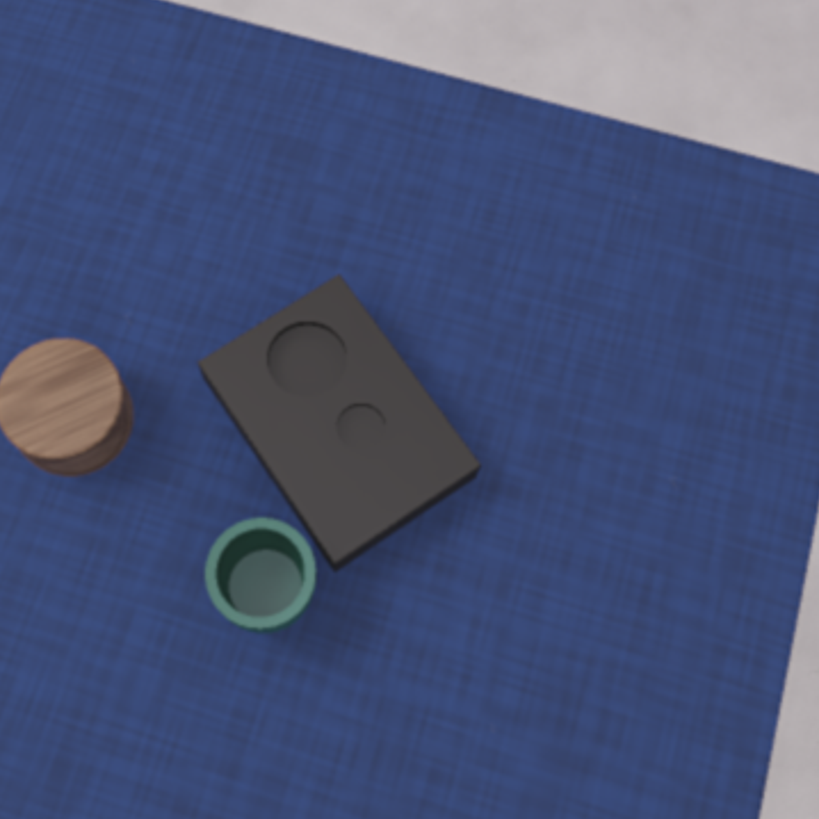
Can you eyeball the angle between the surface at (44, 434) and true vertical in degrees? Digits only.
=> 90
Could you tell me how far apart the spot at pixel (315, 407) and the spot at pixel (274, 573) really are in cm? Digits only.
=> 6.7
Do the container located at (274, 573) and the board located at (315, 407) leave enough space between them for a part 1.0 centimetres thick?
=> no
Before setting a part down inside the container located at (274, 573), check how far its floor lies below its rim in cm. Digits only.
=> 3.1
